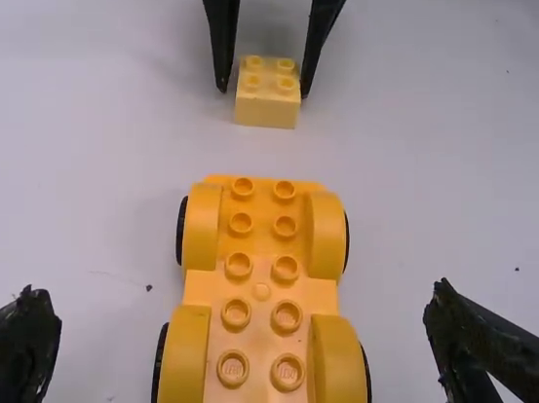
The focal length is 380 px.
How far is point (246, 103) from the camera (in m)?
0.19
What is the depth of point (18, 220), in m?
0.16
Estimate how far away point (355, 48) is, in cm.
25.3
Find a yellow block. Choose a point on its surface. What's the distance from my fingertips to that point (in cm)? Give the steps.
Where the fingertips would meet: pixel (237, 311), depth ≈ 9.5 cm
Yellow block: pixel (269, 87), depth ≈ 19.5 cm
Forward = object depth - fingertip depth = 19.5 - 9.5 = 10.0 cm
Right of the fingertips ≈ 1.7 cm
Down from the fingertips ≈ -7.9 cm
Distance = √(forward² + right² + down²) = √(10.0² + 1.7² + (-7.9)²) = 12.9 cm
